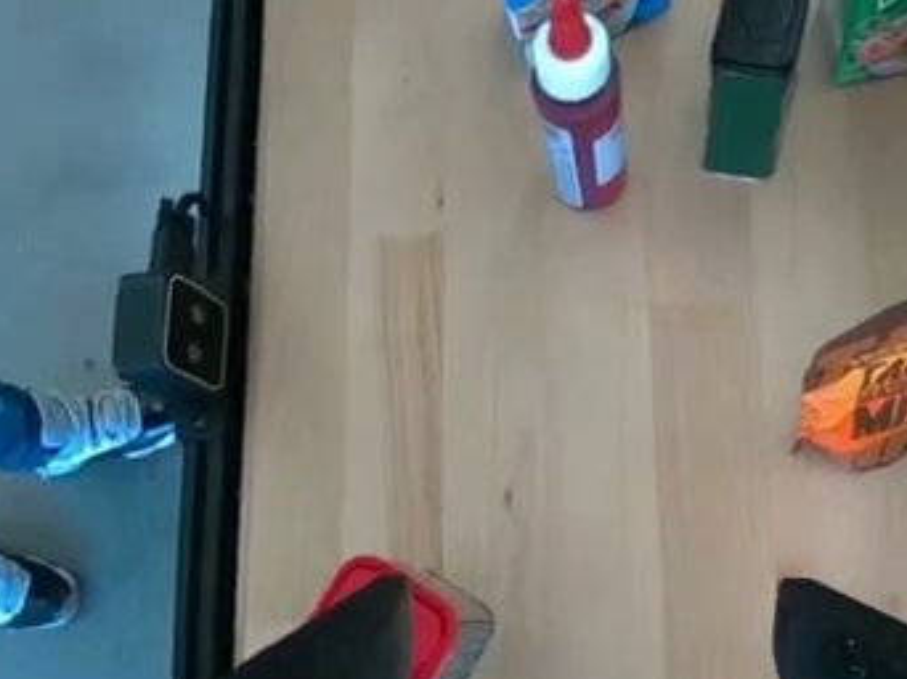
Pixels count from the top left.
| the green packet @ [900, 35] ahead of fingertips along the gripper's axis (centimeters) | 30.4 |
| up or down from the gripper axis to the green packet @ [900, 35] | up |
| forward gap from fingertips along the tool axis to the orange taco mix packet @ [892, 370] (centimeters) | 18.5 |
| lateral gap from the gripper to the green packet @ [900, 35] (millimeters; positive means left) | -148 |
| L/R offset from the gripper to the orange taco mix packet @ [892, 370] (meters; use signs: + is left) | -0.113 |
